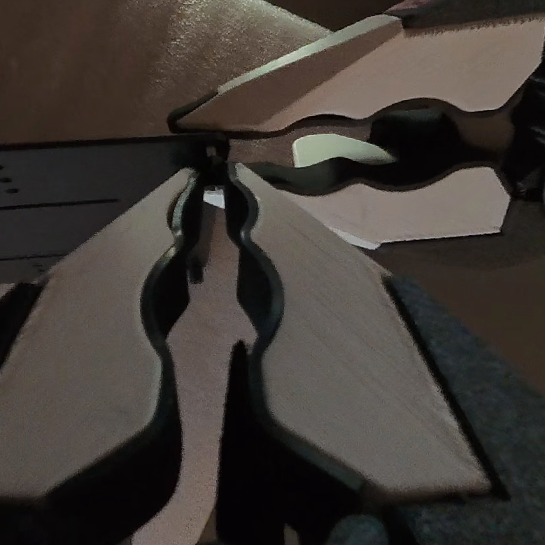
**What is the depth value of point <277, 470>, in centimetres?**
7 centimeters

**From the camera, how far is point <456, 418>, in centimetres?**
8 centimeters

**Would you say point <360, 161> or point <283, 50> is farther from the camera?**
Point <283, 50>

**Need depth of point <360, 405> from the camera. Measure in centimetres.**
8 centimeters

**Estimate the camera's range to point <50, 425>. Measure in centimetres.**
7 centimeters

